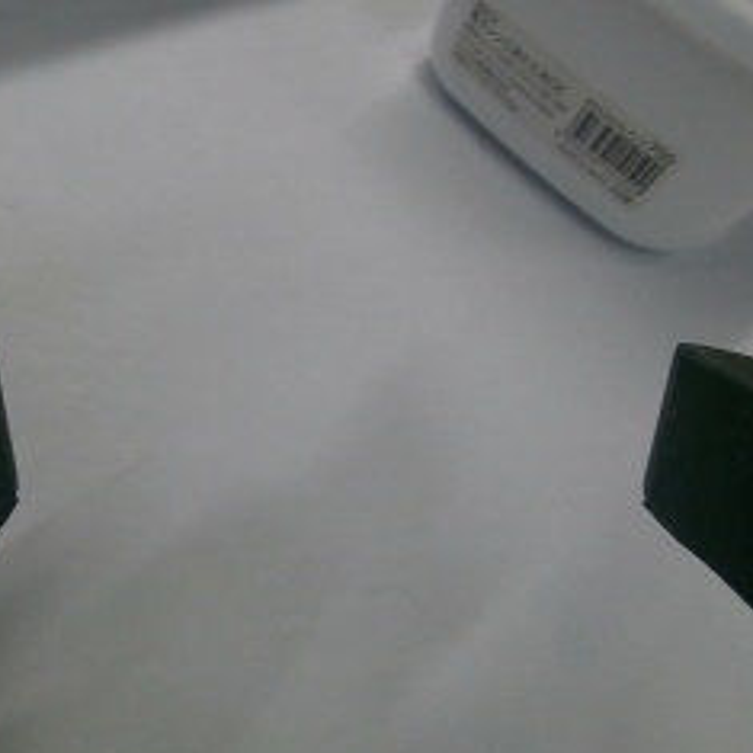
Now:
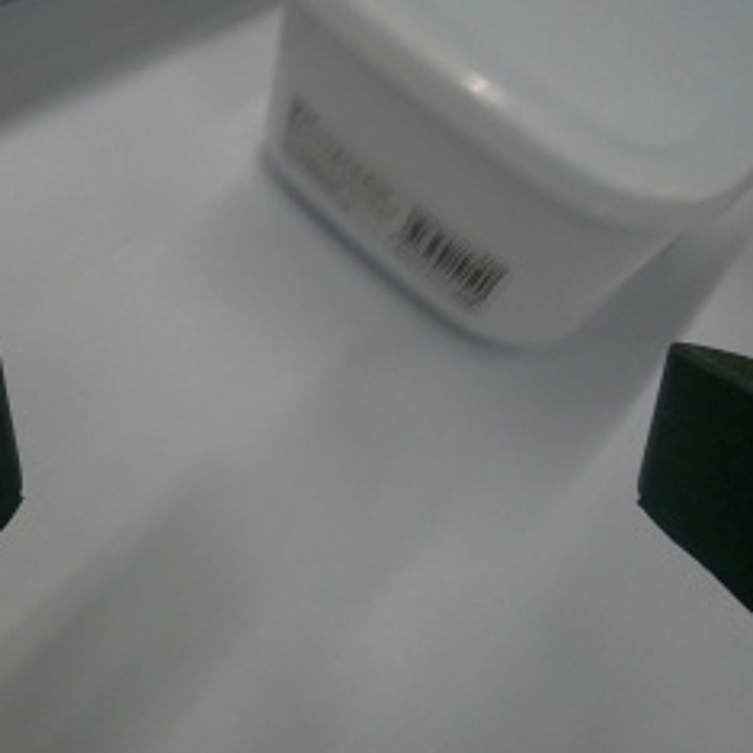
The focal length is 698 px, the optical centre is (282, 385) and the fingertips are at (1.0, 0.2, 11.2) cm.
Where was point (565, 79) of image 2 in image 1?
out of view
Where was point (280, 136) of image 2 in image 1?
[453, 42]
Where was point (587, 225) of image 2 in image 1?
out of view
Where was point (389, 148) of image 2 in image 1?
[573, 39]
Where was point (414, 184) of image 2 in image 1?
[592, 72]
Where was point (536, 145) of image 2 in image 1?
[736, 15]
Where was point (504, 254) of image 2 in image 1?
[676, 138]
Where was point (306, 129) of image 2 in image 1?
[485, 30]
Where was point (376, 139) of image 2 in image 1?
[561, 31]
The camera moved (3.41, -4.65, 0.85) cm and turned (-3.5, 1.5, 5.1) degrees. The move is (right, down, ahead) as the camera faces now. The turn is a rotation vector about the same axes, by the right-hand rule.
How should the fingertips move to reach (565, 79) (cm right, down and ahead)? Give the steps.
Same point in image 1: out of view, so can't triangulate
Depth by eye: about 13.5 cm
Right of the camera = (x - centre x) * depth / focal length = (565 - 282) * 13.5 / 698 = 5.5 cm
Down from the camera = (y - centre y) * depth / focal length = (79 - 385) * 13.5 / 698 = -5.9 cm
From the fingertips = (right, down, depth) - fingertips = (5.5, -5.9, 13.5) - (1.0, 0.2, 11.2) = (4.5, -6.1, 2.3) cm
If I closed now, would that point be between the fingertips? no
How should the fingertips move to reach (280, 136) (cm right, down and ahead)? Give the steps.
Same point in image 1: (453, 42)
Lens distortion: small
Corrected for the turn = (453, 42) rotated by (3.5, -1.5, -5.1) degrees = (405, -24)
Disparity in y = -24 - 136 = -160 px
Pixels from centre = -24 - 385 = -409 px
Depth = (focal length * move down - pixels from centre * move ahead) / disparity = (698 * (-4.65) - (-409) * 0.85) / (-160) = (-3245.7 - (-347.65)) / (-160) = -2898.05 / (-160) = 18.1 cm
Right of the camera = (x - centre x) * depth / focal length = (280 - 282) * 18.1 / 698 = -0.1 cm
Down from the camera = (y - centre y) * depth / focal length = (136 - 385) * 18.1 / 698 = -6.5 cm
From the fingertips = (right, down, depth) - fingertips = (-0.1, -6.5, 18.1) - (1.0, 0.2, 11.2) = (-1.1, -6.7, 6.9) cm
If I closed now, would that point be between the fingertips? no
